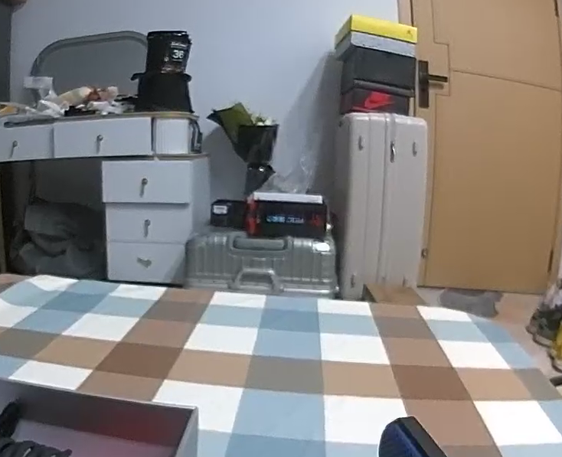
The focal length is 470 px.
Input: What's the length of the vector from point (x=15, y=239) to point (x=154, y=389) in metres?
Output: 1.802 metres
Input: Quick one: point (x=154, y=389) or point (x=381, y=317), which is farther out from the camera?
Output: Point (x=381, y=317)
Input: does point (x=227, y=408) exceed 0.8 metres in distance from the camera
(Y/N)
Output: N
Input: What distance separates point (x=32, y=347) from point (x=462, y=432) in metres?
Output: 0.376 metres
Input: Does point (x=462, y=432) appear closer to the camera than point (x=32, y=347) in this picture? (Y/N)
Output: Y
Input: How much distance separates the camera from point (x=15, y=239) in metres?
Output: 1.808 metres
